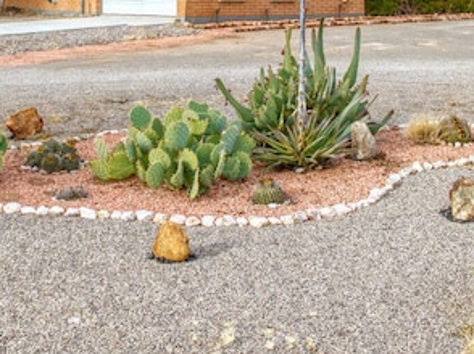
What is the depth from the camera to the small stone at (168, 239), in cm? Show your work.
Edge pixels: (171, 220), (171, 262)
Actual size across the view ≈ 22.1 cm
Size in the image = 262 - 220 = 42 px
Focal length ≈ 880 px
Distance from the camera = focal length · actual size / size in the image = 880 · 22.1 / 42 = 463.0 cm
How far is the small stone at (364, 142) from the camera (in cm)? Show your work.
Edge pixels: (359, 120), (366, 159)
Actual size across the view ≈ 30.8 cm
Size in the image = √((366 - 359)² + (159 - 120)²) = 40 px
Distance from the camera = focal length · actual size / size in the image = 880 · 30.8 / 40 = 677.6 cm
